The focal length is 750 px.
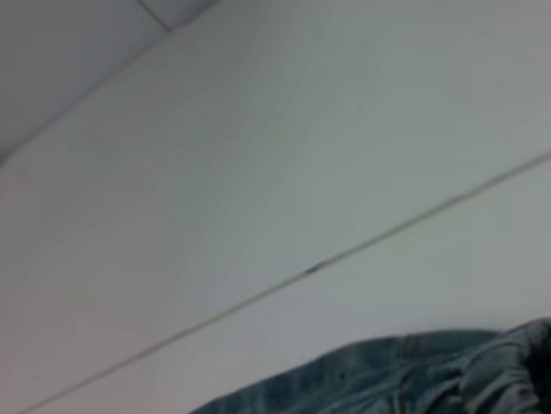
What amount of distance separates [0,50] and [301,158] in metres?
0.67

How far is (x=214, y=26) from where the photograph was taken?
35.13 inches

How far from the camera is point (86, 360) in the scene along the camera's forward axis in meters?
0.55

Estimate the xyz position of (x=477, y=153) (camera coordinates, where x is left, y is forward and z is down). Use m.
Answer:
(-0.104, 0.382, -0.028)

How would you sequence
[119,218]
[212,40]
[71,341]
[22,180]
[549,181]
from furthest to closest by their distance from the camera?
[22,180], [212,40], [119,218], [71,341], [549,181]

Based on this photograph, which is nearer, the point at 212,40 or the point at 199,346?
the point at 199,346

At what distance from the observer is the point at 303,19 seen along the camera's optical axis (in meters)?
0.70

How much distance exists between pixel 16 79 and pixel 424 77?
752 mm

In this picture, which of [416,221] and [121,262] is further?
[121,262]

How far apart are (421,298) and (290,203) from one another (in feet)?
0.53

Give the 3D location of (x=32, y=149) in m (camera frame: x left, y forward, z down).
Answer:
(0.360, 1.144, -0.087)

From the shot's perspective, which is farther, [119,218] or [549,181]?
[119,218]

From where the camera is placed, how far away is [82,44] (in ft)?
3.33

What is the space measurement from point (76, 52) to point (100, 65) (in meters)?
0.04

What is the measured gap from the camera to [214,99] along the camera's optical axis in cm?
73.0

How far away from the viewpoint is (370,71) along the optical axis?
20.87 inches

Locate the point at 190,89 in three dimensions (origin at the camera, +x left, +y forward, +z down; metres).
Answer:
(0.091, 0.802, -0.125)

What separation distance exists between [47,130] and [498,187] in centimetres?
91.0

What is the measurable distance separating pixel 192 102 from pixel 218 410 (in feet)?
1.46

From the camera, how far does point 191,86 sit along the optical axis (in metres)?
0.81

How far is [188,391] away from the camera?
433 mm

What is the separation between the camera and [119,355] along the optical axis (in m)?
0.52

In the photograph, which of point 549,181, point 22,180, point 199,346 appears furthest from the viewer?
point 22,180
